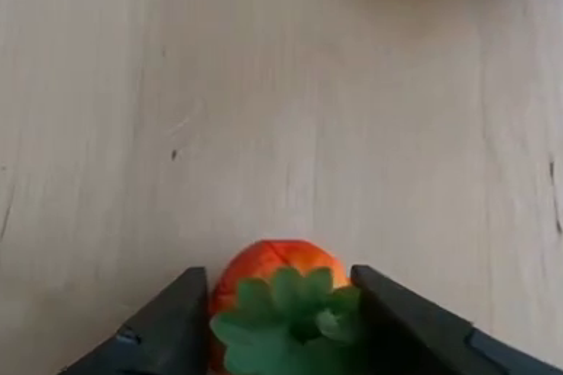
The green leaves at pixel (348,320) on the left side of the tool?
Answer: Nope
